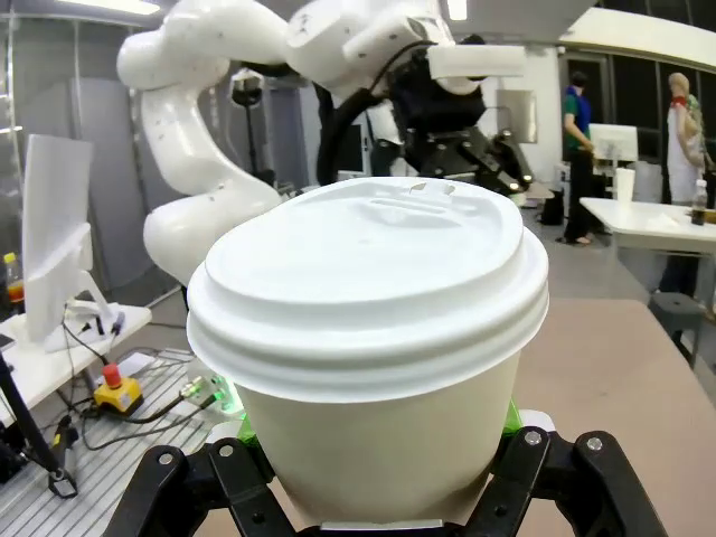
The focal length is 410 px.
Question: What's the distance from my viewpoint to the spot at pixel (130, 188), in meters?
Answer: Approx. 3.182m.

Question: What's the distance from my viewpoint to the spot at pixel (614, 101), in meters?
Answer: Approx. 4.644m.

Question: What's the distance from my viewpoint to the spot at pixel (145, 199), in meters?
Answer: Approx. 3.345m.

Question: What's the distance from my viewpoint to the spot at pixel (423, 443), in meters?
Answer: Approx. 0.075m.

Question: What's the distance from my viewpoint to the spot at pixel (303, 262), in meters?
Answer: Approx. 0.080m.

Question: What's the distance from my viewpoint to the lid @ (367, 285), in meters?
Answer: Approx. 0.068m.

